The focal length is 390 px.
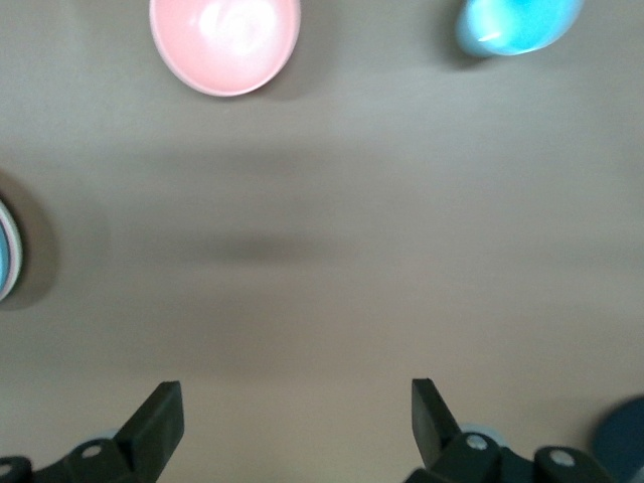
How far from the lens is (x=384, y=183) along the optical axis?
438 millimetres

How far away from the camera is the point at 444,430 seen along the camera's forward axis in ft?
0.372

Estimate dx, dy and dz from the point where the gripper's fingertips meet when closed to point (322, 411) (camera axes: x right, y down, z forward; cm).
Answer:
(0.8, 17.2, 37.2)

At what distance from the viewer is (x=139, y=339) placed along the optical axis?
1.721 ft

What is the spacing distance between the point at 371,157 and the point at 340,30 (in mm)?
133

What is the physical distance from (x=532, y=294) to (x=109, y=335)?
0.549 meters

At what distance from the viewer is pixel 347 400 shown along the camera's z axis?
1.732ft

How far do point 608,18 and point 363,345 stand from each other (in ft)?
1.427

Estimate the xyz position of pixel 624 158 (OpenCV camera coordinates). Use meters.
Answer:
(0.320, -0.090, 0.412)

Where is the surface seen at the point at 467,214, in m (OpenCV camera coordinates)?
(0.162, -0.032, 0.440)

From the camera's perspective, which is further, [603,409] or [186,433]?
[186,433]

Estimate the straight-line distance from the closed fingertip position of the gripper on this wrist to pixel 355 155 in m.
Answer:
0.314

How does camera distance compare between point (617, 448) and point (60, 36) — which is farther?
point (617, 448)

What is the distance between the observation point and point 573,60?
389 mm

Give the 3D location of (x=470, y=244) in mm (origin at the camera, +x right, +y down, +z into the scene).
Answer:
(169, 1, 450)

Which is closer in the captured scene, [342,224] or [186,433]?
[342,224]

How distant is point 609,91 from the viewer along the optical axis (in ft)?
1.294

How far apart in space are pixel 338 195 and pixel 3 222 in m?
0.387

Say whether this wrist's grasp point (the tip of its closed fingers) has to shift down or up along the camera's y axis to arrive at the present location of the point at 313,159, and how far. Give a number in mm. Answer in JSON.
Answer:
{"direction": "up", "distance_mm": 153}

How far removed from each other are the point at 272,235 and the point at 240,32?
0.721ft

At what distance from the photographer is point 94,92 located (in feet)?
1.418

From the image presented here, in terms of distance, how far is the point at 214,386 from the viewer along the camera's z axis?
0.538m

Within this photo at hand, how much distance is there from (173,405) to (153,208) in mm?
375

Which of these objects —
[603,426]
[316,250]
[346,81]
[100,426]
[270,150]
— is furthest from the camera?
[100,426]

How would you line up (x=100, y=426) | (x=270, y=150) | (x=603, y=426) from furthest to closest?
(x=100, y=426) → (x=603, y=426) → (x=270, y=150)

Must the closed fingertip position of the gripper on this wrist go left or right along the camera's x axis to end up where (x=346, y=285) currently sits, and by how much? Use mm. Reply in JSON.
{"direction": "right", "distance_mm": 38}

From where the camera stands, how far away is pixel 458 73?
0.400 meters
